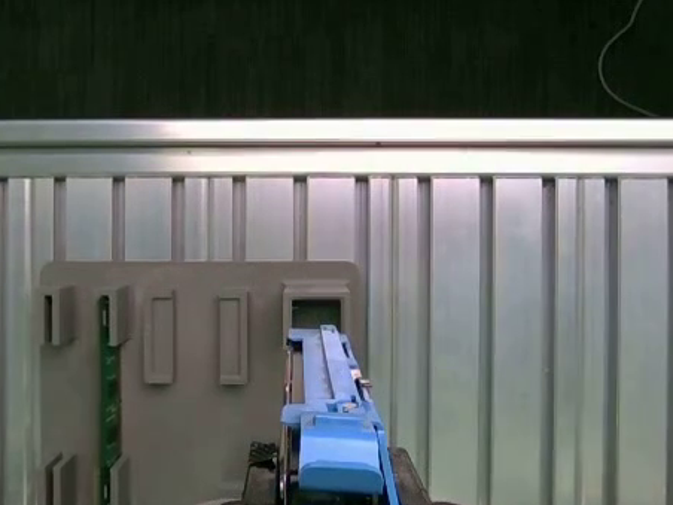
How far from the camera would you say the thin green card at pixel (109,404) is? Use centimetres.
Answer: roughly 35.9 cm
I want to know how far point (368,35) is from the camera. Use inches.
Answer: roughly 46.9 in
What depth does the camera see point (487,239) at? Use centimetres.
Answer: roughly 38.8 cm
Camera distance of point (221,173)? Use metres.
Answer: roughly 0.377 m
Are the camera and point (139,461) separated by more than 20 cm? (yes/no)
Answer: yes
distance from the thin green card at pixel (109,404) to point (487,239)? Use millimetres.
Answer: roughly 260 mm
